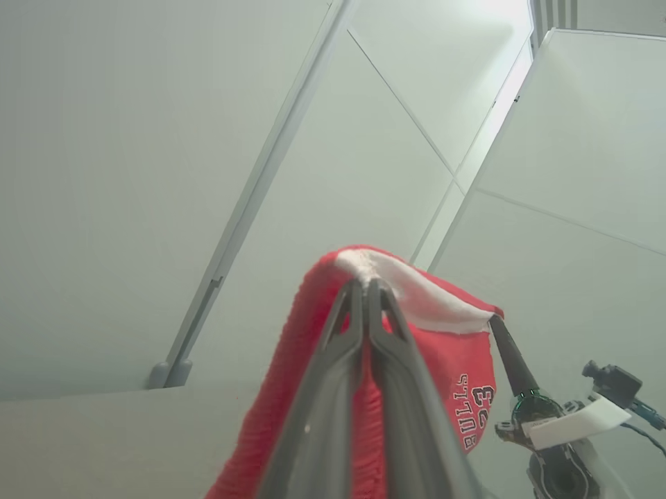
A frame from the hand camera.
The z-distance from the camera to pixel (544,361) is 37.3 inches.
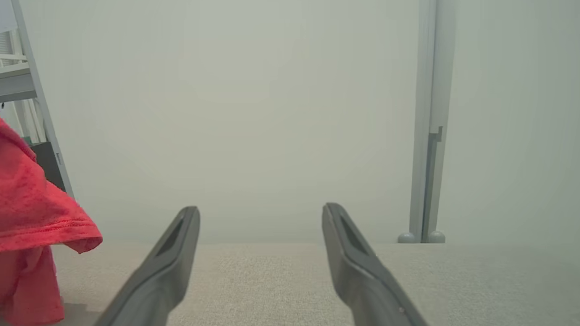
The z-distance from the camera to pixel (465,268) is 16.4 inches.
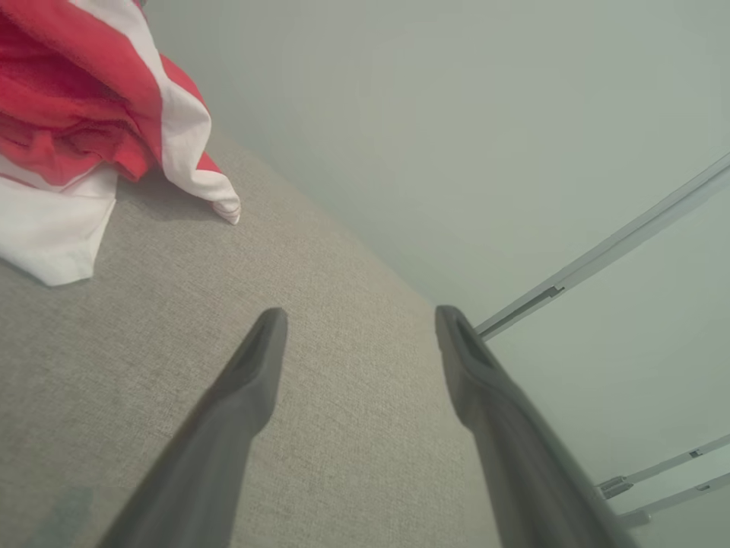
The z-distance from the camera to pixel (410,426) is 11.9 inches.
